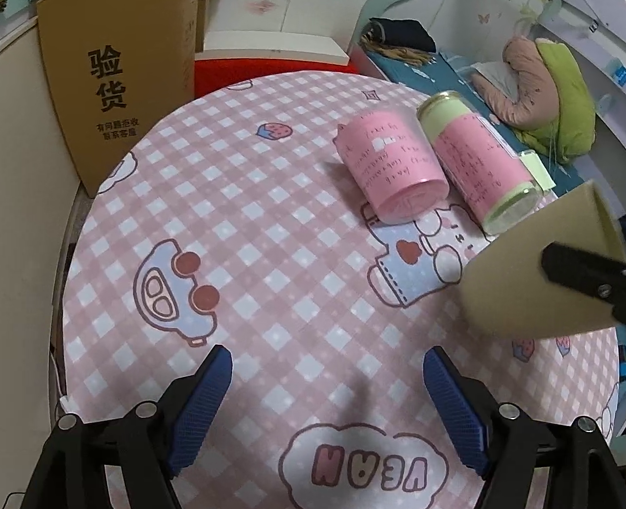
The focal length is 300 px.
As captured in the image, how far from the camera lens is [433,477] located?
0.420 ft

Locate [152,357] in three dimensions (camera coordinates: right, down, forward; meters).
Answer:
(-0.086, 0.053, 0.137)

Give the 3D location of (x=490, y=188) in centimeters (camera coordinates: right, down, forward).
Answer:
(14.0, -5.5, 20.7)

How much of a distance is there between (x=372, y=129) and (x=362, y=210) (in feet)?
0.20

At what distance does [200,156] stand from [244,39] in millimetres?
1246

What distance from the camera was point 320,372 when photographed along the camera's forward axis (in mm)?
153

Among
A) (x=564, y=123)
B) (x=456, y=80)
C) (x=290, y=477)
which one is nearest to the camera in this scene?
(x=290, y=477)

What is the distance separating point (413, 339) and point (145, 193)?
0.677 ft

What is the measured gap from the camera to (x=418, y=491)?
0.12 meters

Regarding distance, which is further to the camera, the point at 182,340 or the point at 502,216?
the point at 502,216

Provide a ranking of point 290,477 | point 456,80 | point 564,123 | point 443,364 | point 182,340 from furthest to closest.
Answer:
point 456,80
point 564,123
point 182,340
point 290,477
point 443,364

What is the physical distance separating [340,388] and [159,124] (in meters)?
0.26

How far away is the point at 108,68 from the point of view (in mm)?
576

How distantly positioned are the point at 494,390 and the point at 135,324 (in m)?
0.23

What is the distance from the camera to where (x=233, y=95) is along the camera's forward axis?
27.0cm

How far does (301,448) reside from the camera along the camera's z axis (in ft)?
0.42

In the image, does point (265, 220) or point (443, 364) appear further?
point (265, 220)

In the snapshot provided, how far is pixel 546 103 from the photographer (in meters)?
0.93

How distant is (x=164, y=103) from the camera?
0.76 m

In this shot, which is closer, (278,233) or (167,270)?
(167,270)

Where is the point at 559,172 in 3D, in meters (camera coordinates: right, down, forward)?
(1.200, -0.426, 1.071)

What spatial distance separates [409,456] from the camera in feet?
0.44

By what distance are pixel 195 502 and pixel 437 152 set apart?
31.9cm
